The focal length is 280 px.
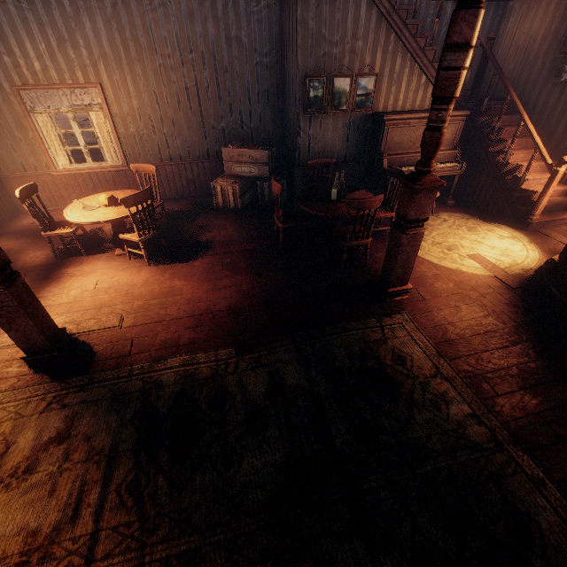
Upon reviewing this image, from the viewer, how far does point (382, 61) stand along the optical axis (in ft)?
18.3

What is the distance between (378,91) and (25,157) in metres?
7.70

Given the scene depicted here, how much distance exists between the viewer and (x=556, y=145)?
238 inches

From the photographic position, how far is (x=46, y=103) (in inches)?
224

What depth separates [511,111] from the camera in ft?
21.4

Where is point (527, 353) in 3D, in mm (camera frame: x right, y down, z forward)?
(2833, 807, 3291)

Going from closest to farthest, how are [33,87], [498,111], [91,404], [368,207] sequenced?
[91,404] → [368,207] → [33,87] → [498,111]

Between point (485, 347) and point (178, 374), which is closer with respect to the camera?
point (178, 374)

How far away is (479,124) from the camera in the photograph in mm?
6262

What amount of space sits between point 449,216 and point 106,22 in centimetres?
774

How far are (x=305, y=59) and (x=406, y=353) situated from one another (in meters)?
5.44

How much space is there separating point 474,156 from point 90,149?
10317 mm

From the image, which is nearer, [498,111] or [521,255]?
[521,255]

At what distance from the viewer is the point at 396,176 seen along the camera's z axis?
502cm

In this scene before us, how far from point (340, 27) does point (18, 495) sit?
24.9ft

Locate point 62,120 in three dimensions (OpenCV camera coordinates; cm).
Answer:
(-1993, -1474, 2556)

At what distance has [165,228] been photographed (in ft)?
19.6

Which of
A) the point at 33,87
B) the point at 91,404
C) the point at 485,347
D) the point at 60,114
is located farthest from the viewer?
the point at 60,114

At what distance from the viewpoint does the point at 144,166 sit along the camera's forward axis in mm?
5457

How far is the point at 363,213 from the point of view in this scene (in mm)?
4043

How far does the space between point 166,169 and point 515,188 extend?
7782 mm

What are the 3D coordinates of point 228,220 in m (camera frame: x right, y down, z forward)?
(-1.22, -1.39, 6.24)

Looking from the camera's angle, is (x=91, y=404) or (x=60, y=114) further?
(x=60, y=114)
